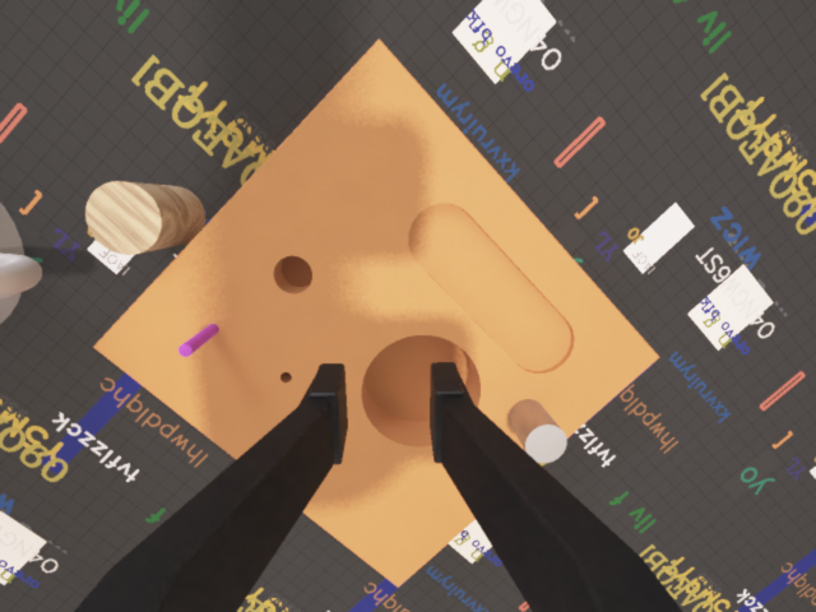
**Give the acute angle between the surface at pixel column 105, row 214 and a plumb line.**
90°

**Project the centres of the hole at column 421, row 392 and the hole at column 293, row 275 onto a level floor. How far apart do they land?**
6.8 centimetres

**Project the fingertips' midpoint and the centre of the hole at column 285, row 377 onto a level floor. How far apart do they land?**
4.1 centimetres

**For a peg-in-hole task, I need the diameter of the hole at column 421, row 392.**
4.8 centimetres

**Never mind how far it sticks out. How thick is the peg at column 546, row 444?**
1.6 centimetres

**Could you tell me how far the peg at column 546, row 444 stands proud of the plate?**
2.2 centimetres

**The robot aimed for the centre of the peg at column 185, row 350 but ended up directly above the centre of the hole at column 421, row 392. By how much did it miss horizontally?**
8.4 centimetres

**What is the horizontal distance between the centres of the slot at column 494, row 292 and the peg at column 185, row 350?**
10.8 centimetres

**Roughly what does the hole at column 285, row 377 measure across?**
0.4 centimetres

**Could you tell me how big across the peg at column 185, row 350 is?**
0.4 centimetres

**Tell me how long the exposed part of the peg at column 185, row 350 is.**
2.5 centimetres

